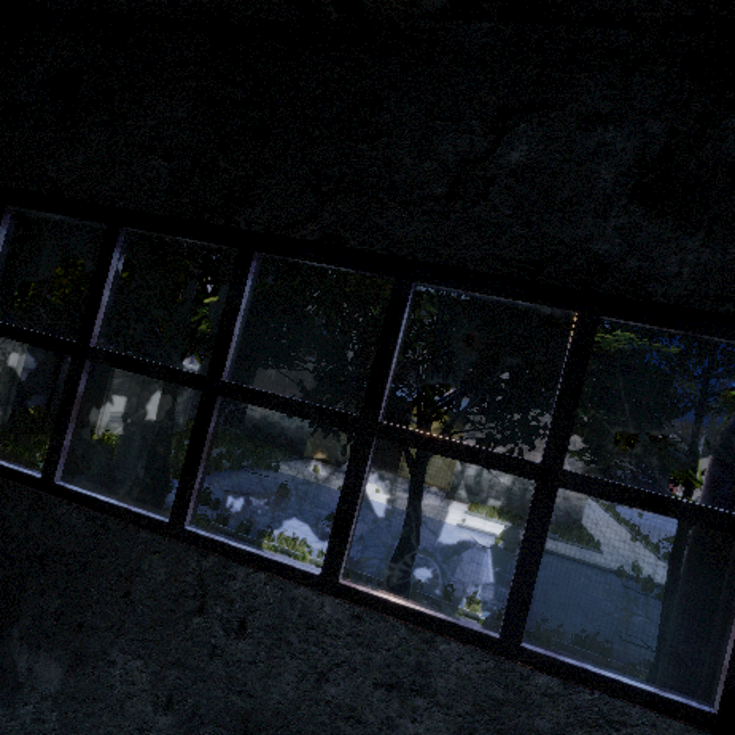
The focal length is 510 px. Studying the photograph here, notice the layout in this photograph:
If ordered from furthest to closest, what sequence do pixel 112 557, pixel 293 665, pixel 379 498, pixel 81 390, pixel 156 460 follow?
pixel 379 498 → pixel 156 460 → pixel 81 390 → pixel 112 557 → pixel 293 665

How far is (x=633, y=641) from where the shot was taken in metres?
11.4

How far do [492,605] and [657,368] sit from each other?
688cm

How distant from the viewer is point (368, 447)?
3.68 m

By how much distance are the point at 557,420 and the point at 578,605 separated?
12.5 m

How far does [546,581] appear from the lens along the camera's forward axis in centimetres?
1482

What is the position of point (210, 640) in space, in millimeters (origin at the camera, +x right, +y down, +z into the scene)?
(-1166, 2056, 3793)

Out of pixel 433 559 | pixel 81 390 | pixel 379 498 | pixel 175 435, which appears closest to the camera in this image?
pixel 81 390

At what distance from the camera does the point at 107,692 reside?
157 inches

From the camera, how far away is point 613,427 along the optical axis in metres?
8.93

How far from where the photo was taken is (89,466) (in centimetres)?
1534

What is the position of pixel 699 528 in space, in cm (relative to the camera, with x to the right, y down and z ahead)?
(321, 157, 468)

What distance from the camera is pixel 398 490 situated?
24.4 meters

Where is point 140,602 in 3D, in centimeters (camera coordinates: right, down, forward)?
(-176, 184, 400)

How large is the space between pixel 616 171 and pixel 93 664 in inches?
211

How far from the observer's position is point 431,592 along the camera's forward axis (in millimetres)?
11726

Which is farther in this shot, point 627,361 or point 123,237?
point 627,361

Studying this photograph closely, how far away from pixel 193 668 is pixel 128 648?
0.59 meters

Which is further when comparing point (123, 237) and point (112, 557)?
point (123, 237)

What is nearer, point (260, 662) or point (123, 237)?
point (260, 662)

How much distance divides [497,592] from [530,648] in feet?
34.9

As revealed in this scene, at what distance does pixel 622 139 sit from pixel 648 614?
14.9m

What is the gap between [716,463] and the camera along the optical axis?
4681mm
